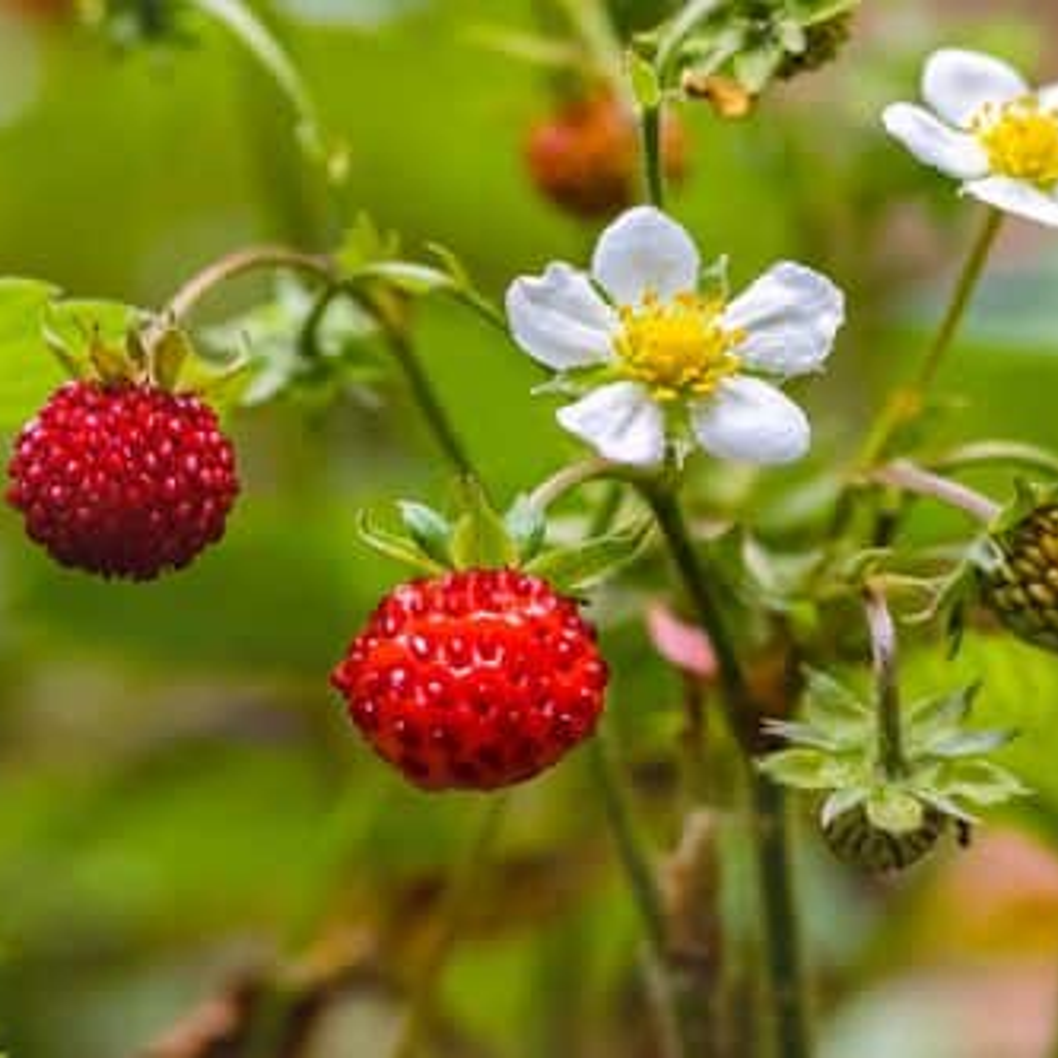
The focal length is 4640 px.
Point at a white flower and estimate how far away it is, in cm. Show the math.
Position in the image: (675, 344)
Edge pixels: (503, 303), (818, 370)
Apparent span = √((818 − 503)² + (370 − 303)²) = 322 px
True span ≈ 1.5 cm
Distance = focal length × true span / apparent span = 4640 × 1.5 / 322 = 21.6 cm
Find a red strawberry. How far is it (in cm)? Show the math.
Position in the image: (474, 678)
Edge pixels: (338, 691), (608, 668)
Apparent span = √((608 − 338)² + (691 − 668)²) = 271 px
True span ≈ 1.2 cm
Distance = focal length × true span / apparent span = 4640 × 1.2 / 271 = 20.5 cm
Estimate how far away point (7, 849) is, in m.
0.357
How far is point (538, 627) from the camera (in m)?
0.211
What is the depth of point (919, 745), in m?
0.220
